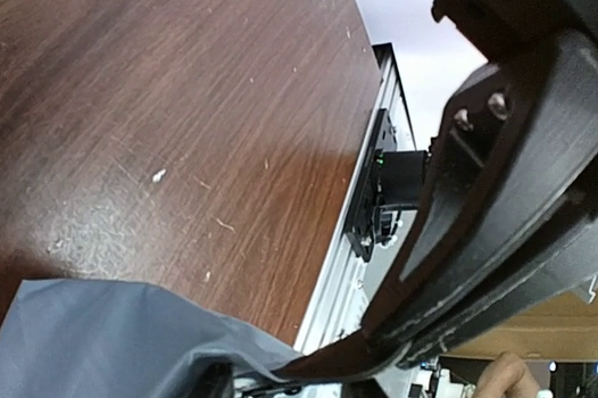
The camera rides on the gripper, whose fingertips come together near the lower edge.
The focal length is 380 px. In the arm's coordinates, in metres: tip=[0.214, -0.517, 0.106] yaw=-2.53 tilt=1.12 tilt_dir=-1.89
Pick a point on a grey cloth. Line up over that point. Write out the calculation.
Grey cloth: at (96, 359)
Going straight down, the gripper lands at: (288, 381)
Gap right in the picture ≈ -0.029 m
Gap up in the picture ≈ 0.002 m
Picture right, in the arm's axes = (cos(yaw), sin(yaw)) = (cos(-2.53), sin(-2.53)) = (-0.819, -0.574)
Picture up, in the arm's axes = (-sin(yaw), cos(yaw)) = (0.574, -0.819)
Move = gap right · picture right + gap up · picture up = -0.029 · (-0.819, -0.574) + 0.002 · (0.574, -0.819) = (0.025, 0.015) m
Target = tip + move = (0.214, -0.517) + (0.025, 0.015) = (0.239, -0.502) m
Length of the move = √(0.025² + 0.015²) = 0.029 m
Already lined up (within 0.02 m)? 0.029 ≥ 0.02, so no
